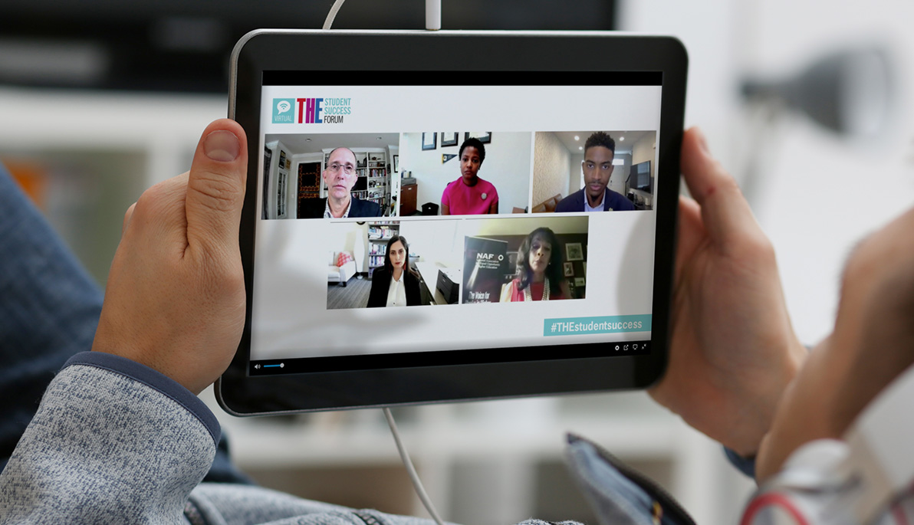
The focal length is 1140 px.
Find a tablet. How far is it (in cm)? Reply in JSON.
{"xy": [453, 216], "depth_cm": 58.1}
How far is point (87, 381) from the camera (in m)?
0.490
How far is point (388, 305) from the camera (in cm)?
57.9
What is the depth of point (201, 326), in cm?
52.2
